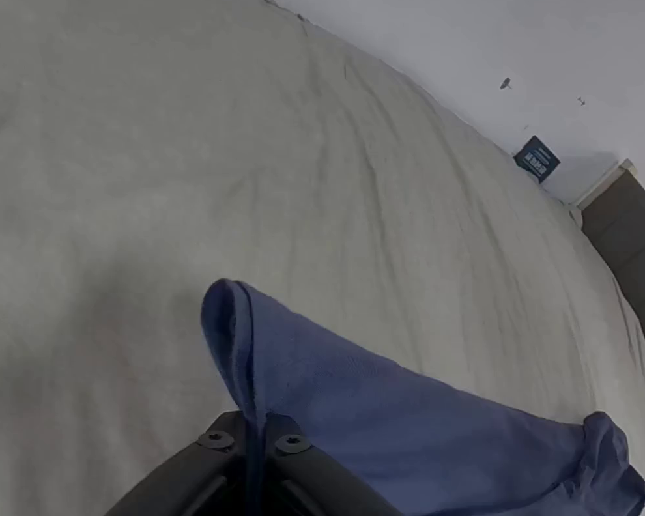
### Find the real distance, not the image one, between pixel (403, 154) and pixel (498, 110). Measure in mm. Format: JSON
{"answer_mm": 822}

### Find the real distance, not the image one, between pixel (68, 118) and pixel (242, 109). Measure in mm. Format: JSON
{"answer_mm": 179}

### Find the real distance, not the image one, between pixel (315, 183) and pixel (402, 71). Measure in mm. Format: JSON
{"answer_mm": 886}

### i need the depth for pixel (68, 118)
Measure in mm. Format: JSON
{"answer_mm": 223}

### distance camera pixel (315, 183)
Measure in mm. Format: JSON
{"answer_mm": 347}

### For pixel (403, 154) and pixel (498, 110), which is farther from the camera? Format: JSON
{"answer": "pixel (498, 110)"}

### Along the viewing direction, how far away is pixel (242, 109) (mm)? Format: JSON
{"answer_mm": 356}

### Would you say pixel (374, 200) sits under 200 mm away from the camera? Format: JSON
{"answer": false}

